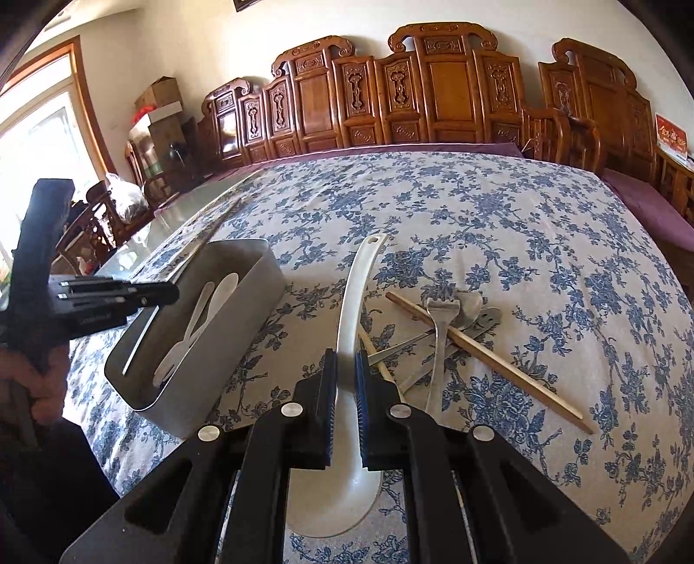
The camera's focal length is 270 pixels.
**Question:** Distance, the white ladle at (351, 300) to the fork at (438, 347)? Reply in plain English.
**Answer:** Around 0.092 metres, point to point.

**Question:** Pixel (279, 465) — depth? Reply in plain English.
**Answer:** Roughly 0.056 metres from the viewpoint.

**Question:** Estimate the distance from the camera to the floral tablecloth at (520, 226). Reply in plain English.
**Answer:** The floral tablecloth at (520, 226) sits about 0.280 metres away.

**Question:** What is the depth value of the fork at (438, 347)? Reply in plain English.
**Answer:** Around 0.186 metres.

**Question:** Depth of the white ladle at (351, 300) from the viewer? Reply in plain English.
**Answer:** I'd say 0.133 metres.

**Question:** Is it more than 0.2 metres from the camera to pixel (352, 447)? Return a boolean.
**Answer:** false

